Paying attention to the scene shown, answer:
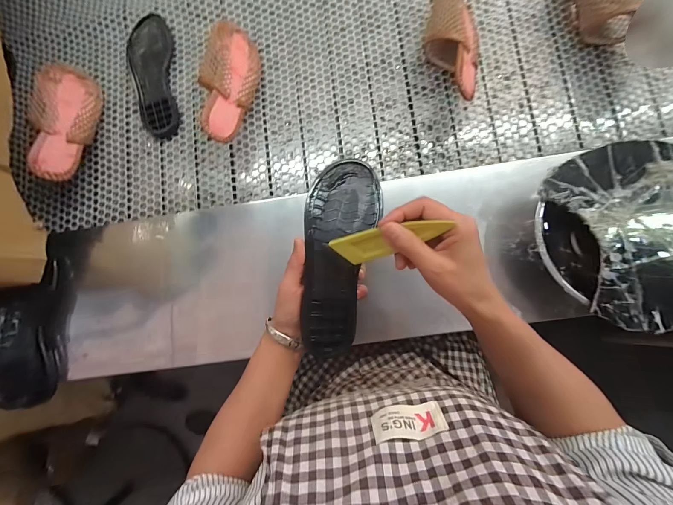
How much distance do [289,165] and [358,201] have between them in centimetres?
22.1

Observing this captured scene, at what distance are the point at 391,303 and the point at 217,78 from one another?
0.663m

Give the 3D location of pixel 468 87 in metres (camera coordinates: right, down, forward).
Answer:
(0.199, -0.250, 0.437)

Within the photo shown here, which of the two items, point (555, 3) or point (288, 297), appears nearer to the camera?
point (288, 297)

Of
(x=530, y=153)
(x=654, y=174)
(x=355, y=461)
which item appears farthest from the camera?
(x=530, y=153)

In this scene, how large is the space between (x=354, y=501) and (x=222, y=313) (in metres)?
0.715

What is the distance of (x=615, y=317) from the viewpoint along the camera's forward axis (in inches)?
13.96

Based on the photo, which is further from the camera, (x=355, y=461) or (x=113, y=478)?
(x=113, y=478)

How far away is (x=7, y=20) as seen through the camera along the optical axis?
1.933 ft

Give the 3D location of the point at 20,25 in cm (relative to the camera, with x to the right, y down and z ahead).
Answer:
(-64.0, -46.0, 58.6)

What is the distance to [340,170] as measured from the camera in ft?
1.178

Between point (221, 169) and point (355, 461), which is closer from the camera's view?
point (355, 461)

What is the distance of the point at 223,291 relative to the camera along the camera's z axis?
2.739 ft

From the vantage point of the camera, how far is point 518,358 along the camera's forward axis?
0.948 ft

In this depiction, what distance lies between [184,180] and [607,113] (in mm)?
744

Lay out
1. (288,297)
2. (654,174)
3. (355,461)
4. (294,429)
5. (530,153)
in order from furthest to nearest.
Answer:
(530,153), (654,174), (288,297), (294,429), (355,461)

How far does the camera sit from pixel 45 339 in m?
0.465

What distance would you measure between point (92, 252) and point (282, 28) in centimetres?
55.7

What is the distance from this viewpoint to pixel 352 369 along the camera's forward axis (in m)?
0.458

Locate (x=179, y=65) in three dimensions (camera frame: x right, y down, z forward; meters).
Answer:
(-0.301, -0.359, 0.556)

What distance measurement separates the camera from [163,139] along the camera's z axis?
1.767ft

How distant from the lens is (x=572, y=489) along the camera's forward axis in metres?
0.196

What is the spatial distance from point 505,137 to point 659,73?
0.930 ft
